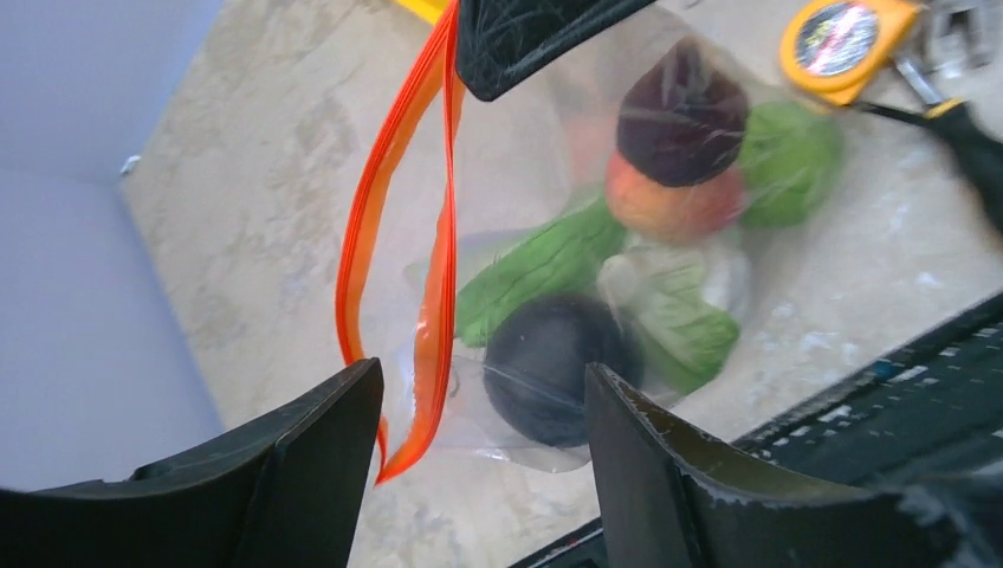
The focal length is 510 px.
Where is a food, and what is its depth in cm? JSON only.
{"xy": [791, 147], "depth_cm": 30.3}
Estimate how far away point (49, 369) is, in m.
0.56
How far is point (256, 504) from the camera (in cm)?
7.4
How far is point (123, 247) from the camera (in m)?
0.72
